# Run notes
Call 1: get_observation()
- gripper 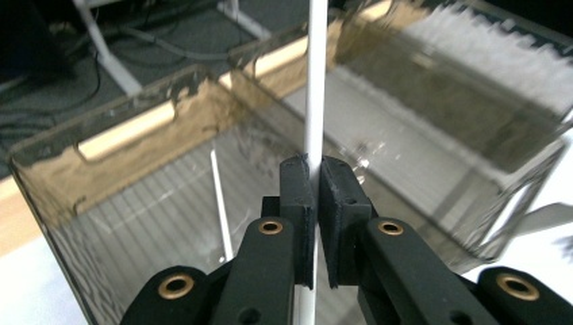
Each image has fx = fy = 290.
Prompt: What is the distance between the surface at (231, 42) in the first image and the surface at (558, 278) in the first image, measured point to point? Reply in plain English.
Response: They're about 159.7 cm apart.

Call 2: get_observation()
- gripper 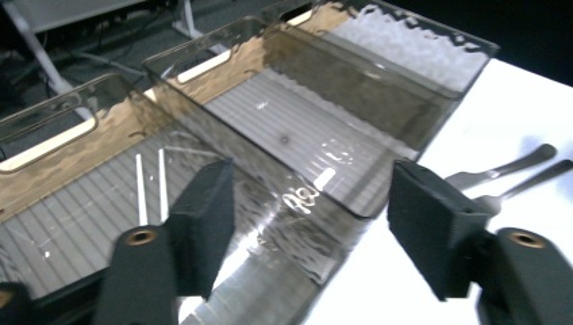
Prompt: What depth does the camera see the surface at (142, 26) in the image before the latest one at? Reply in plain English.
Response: About 159.1 cm.

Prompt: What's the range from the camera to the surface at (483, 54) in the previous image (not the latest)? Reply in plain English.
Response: It's about 39.8 cm away.

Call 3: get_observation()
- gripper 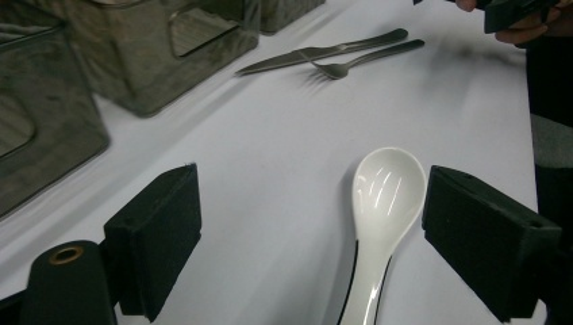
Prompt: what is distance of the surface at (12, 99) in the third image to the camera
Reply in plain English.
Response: 13.0 cm or so.

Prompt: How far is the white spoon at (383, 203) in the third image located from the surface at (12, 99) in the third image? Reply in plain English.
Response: About 19.8 cm apart.

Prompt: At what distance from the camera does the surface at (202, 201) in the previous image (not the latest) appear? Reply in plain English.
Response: Looks like 7.4 cm.

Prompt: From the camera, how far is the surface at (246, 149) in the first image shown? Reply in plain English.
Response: About 28.3 cm.

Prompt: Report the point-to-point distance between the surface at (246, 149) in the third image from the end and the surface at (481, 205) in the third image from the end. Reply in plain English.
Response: Straight line: 23.3 cm.

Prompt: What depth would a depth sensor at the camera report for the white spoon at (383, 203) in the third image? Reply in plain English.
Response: Estimated at 18.4 cm.

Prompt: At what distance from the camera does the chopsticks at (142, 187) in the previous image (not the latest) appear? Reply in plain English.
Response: That's 28.1 cm.

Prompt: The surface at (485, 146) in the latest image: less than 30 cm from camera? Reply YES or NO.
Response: YES

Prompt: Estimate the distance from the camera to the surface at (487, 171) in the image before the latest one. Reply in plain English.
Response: The camera is 32.4 cm from the surface at (487, 171) in the image before the latest one.

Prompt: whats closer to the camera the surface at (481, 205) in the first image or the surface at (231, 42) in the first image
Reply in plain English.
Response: That would be the surface at (481, 205) in the first image.

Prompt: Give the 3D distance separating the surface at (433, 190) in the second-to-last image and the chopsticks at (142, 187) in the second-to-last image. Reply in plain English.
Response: It's about 27.1 cm.

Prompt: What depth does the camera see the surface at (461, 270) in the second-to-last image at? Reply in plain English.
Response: The surface at (461, 270) in the second-to-last image sits about 7.0 cm away.

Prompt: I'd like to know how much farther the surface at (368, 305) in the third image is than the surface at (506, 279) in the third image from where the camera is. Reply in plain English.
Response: It's 7.6 cm farther away.

